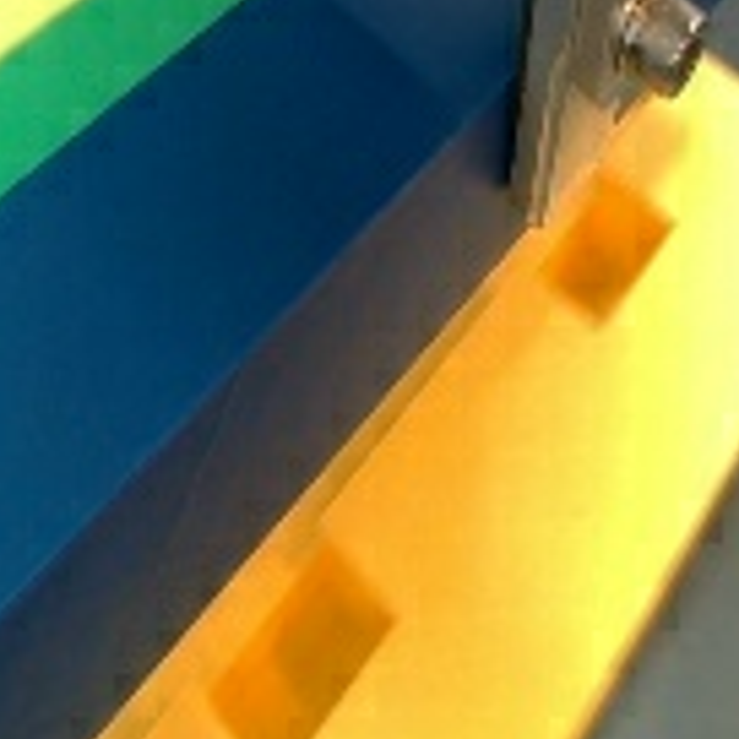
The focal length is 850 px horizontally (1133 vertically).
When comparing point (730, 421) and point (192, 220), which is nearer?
point (192, 220)

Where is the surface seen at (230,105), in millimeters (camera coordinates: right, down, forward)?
(-19, -27, 113)

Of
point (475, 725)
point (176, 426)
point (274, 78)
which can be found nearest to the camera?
point (176, 426)

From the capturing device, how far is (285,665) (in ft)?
0.62

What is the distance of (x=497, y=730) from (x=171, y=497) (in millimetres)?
89

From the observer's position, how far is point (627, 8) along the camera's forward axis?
10.6cm

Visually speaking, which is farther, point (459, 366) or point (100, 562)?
point (459, 366)

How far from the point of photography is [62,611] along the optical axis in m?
0.09

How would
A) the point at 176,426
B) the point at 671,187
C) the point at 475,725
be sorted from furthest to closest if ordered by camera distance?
the point at 671,187 → the point at 475,725 → the point at 176,426

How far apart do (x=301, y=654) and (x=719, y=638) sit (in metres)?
0.11

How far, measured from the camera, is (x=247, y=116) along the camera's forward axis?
11.2cm

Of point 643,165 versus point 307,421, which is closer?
point 307,421

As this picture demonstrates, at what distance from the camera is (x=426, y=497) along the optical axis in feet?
0.60

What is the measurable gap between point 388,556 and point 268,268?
0.284 ft

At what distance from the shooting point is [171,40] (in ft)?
0.67

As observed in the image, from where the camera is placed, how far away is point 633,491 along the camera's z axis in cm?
18.3

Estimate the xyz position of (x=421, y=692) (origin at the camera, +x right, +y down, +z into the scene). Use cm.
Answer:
(1.0, 4.6, 16.8)

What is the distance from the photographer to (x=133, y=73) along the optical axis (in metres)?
0.20

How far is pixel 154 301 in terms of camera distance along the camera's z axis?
0.10 m

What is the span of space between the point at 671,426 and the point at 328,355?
0.10 meters

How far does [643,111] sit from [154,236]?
0.546 feet

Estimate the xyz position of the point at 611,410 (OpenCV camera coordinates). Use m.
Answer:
(0.054, 0.007, 0.191)
